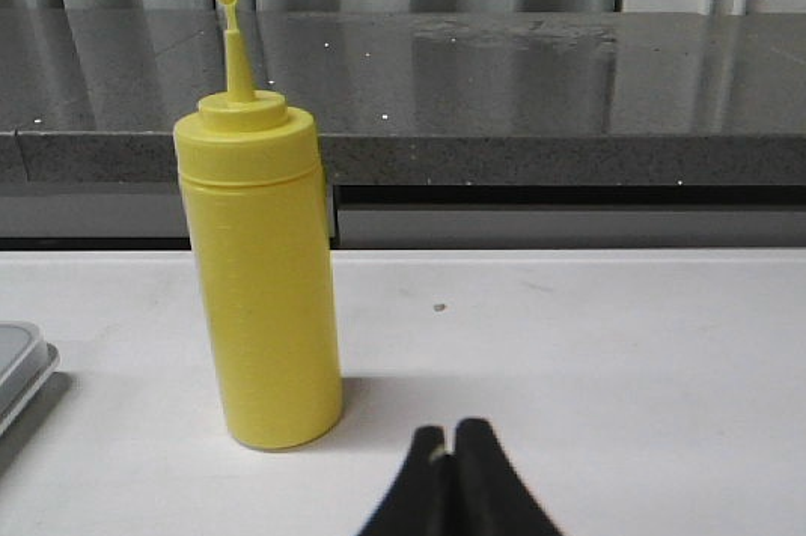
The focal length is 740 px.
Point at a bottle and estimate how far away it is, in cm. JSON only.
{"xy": [250, 169], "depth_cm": 30.9}
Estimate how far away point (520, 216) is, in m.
0.59
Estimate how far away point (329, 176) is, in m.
0.56
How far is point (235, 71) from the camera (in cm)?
31.7
